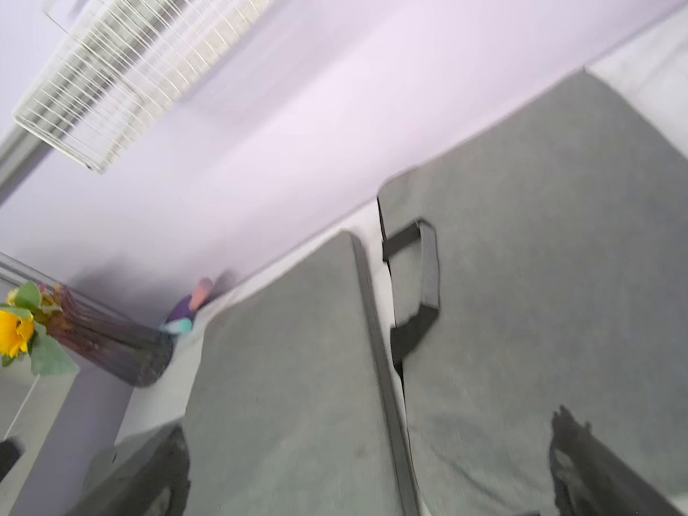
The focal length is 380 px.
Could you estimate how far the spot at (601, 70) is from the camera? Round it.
Around 46 cm.
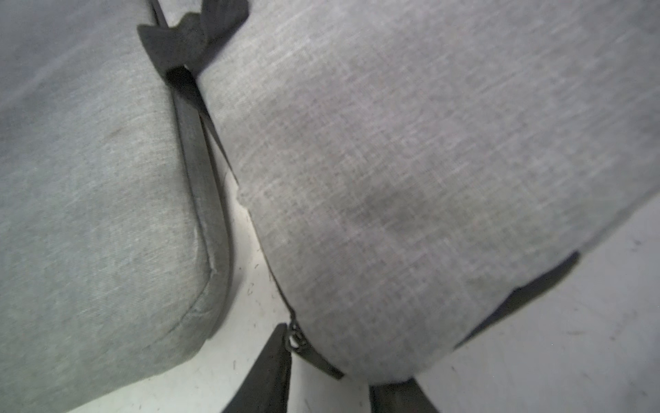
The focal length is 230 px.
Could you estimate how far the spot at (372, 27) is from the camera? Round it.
Around 9 cm.
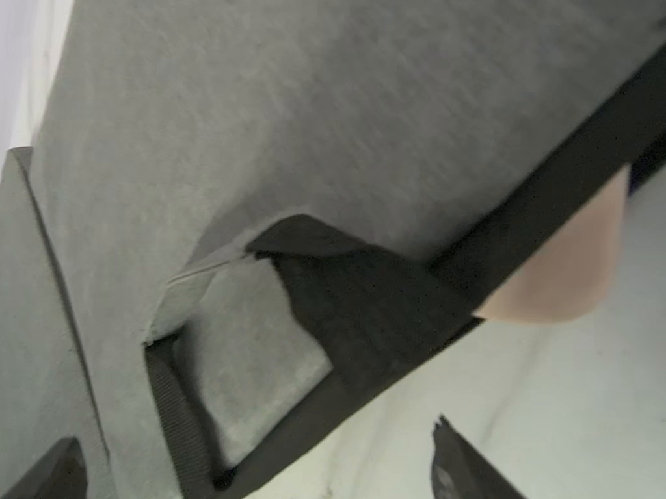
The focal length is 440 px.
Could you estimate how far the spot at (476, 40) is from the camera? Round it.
Around 11 cm.
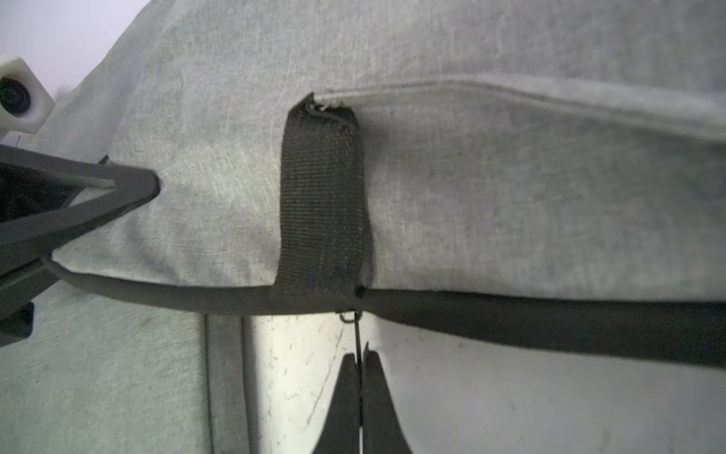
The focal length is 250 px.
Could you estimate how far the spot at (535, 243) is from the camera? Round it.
Around 7 cm.
